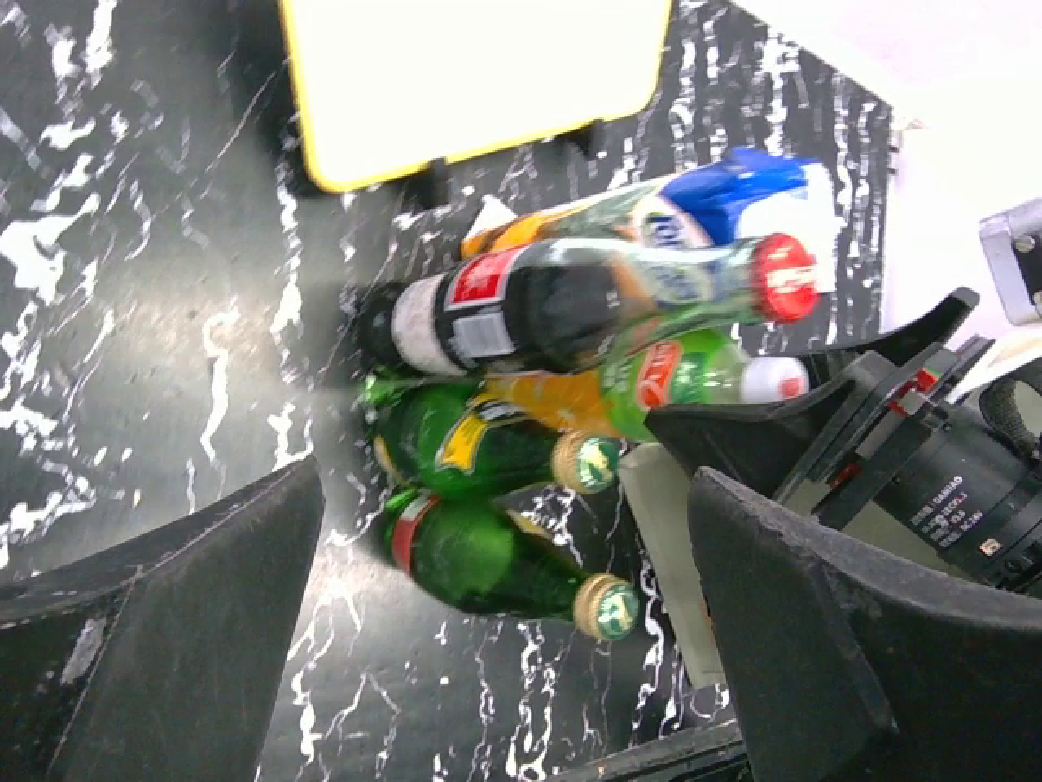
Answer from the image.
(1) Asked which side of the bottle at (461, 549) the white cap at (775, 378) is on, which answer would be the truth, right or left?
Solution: right
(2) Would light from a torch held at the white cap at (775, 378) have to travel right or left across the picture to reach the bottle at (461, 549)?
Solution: left
